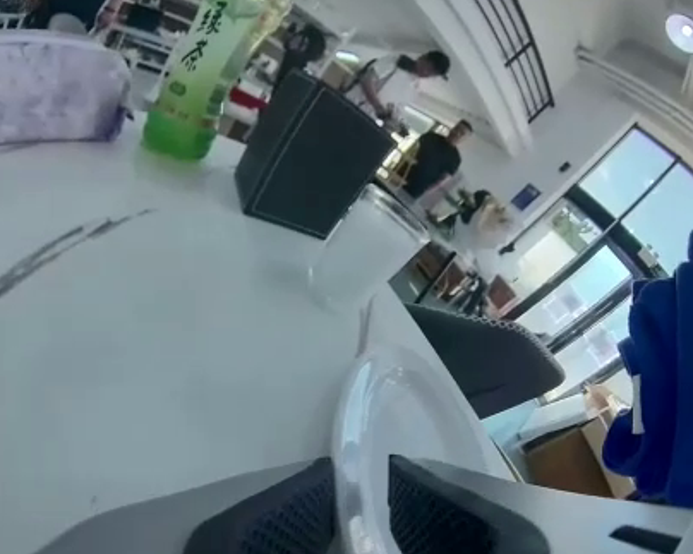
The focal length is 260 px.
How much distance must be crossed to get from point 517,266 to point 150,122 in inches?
175.74

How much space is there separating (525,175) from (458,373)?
4.772m

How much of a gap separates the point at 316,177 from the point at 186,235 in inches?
4.39

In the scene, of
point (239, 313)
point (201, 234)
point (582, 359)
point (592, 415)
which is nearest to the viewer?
point (239, 313)

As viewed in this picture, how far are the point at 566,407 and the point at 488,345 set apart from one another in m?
2.938

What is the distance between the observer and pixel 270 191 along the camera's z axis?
211 mm

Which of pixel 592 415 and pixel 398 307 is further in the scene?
pixel 592 415

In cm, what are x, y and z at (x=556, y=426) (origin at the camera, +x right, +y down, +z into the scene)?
(196.7, 129.3, 172.6)

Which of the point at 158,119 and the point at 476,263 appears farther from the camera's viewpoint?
the point at 476,263

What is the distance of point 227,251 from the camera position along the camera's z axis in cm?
17.3

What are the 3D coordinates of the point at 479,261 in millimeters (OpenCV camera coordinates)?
(1849, -265, 3440)

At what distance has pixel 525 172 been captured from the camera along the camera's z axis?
148.95 inches

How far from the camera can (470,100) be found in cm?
340.8

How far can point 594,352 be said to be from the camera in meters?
2.743

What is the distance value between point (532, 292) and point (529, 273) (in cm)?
29.8

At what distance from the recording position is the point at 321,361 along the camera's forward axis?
0.148 m

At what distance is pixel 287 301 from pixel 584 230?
4.794m

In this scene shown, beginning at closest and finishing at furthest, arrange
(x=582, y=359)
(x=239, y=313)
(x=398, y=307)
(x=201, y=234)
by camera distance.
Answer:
(x=239, y=313) < (x=201, y=234) < (x=398, y=307) < (x=582, y=359)

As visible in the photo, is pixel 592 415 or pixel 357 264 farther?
pixel 592 415

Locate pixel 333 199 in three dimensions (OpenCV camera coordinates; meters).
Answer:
(-0.012, -0.070, 0.238)

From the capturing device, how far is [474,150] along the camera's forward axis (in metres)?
4.422

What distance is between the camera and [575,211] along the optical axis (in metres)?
3.313

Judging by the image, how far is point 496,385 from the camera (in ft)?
1.236
